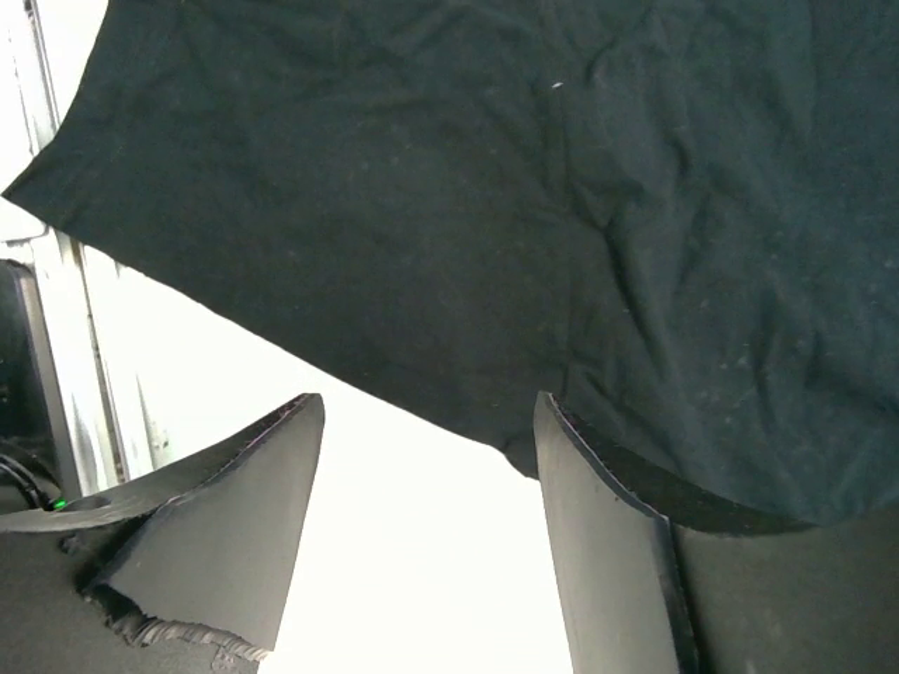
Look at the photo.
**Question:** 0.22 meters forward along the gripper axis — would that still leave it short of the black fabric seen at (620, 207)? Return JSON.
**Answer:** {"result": false}

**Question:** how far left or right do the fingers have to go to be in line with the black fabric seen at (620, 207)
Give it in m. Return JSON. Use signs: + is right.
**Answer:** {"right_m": 0.076}

